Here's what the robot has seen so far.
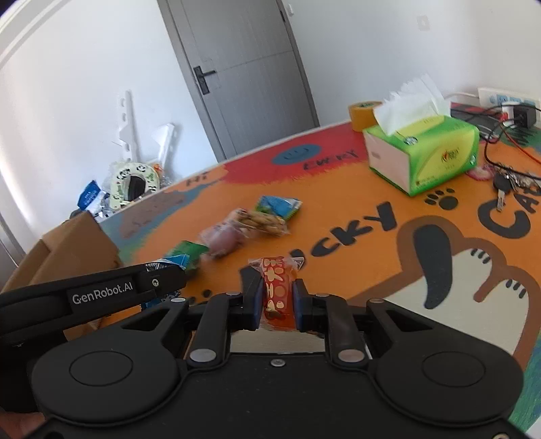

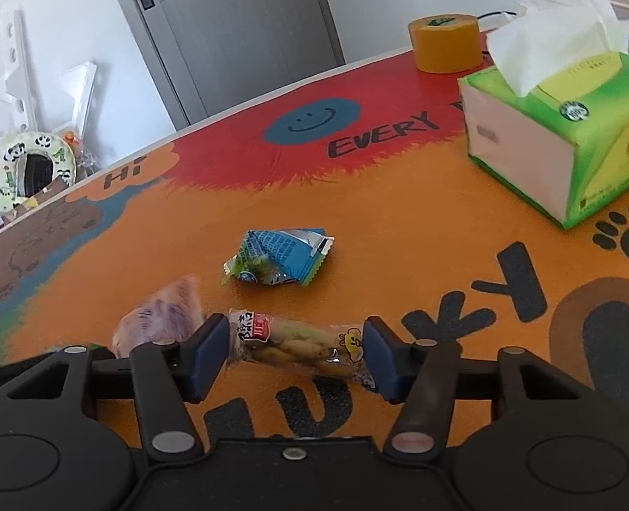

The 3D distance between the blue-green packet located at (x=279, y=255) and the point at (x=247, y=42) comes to 173 centimeters.
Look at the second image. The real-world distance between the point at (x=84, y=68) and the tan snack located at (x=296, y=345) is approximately 175 centimeters.
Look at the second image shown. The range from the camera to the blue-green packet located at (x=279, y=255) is 21 centimeters.
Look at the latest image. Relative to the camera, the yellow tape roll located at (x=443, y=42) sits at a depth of 36 centimeters.
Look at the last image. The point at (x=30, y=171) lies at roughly 135 centimeters from the camera.
